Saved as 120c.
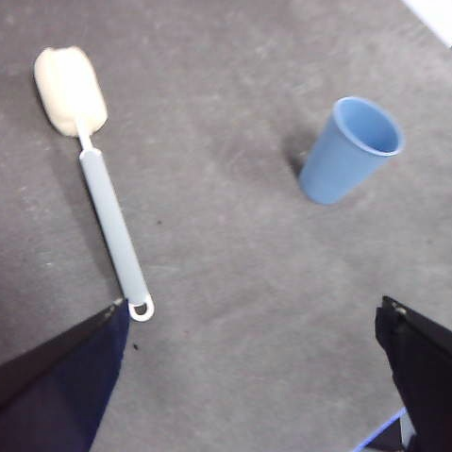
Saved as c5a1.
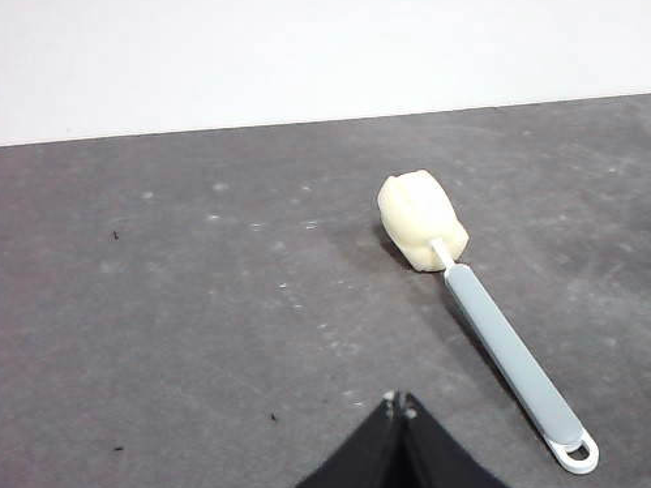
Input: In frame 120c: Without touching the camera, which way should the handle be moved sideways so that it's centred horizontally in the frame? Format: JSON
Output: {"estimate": "right"}
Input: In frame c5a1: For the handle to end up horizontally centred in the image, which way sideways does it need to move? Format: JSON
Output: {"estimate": "left"}
